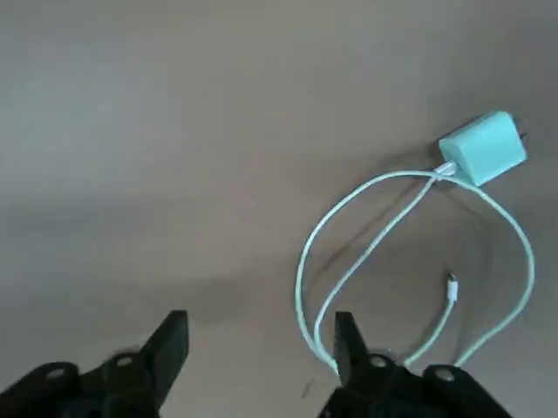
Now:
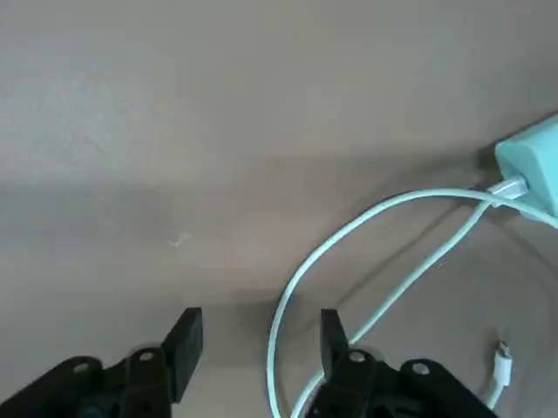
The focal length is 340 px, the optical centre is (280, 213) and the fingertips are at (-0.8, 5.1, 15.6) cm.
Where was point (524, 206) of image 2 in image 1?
[456, 179]
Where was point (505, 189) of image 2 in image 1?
[444, 169]
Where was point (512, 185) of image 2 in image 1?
[448, 166]
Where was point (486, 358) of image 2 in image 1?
[442, 283]
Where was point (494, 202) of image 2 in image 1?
[438, 177]
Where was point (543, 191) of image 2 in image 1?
[467, 169]
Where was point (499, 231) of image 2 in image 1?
[444, 196]
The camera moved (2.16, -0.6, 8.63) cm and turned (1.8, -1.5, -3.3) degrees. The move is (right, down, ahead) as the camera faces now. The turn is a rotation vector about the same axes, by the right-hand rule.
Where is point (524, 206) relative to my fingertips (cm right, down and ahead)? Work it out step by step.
In image 1: (456, 179)
Lens distortion: small
Corrected for the turn = (456, 179) rotated by (-1.8, 1.5, 3.3) degrees = (468, 200)
Parallax in x = 468 − 524 = -56 px
Pixels from centre = 468 − 280 = 188 px
Depth = (focal length × move right − pixels from centre × move ahead) ÷ parallax = (340 × 2.16 − 188 × 8.63) ÷ (-56) = (734.4 − 1622.44) ÷ (-56) = -888.04 ÷ (-56) = 15.9 cm
Right of the camera ≈ 11.6 cm
Down from the camera ≈ -0.3 cm
From the fingertips = (right, down, depth) − fingertips = (11.6, -0.3, 15.9) − (-0.8, 5.1, 15.6) = (12.4, -5.4, 0.3) cm
Between the fingers? no
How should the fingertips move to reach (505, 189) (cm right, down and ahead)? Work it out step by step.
In image 1: (444, 169)
Lens distortion: small
Corrected for the turn = (444, 169) rotated by (-1.8, 1.5, 3.3) degrees = (457, 189)
Parallax in x = 457 − 505 = -48 px
Pixels from centre = 457 − 280 = 177 px
Depth = (focal length × move right − pixels from centre × move ahead) ÷ parallax = (340 × 2.16 − 177 × 8.63) ÷ (-48) = (734.4 − 1527.51) ÷ (-48) = -793.11 ÷ (-48) = 16.5 cm
Right of the camera = (x − centre x) × depth ÷ focal length = (505 − 280) × 16.5 ÷ 340 = 10.9 cm
Down from the camera = (y − centre y) × depth ÷ focal length = (189 − 213) × 16.5 ÷ 340 = -1.2 cm
From the fingertips = (right, down, depth) − fingertips = (10.9, -1.2, 16.5) − (-0.8, 5.1, 15.6) = (11.7, -6.3, 0.9) cm
Between the fingers? no
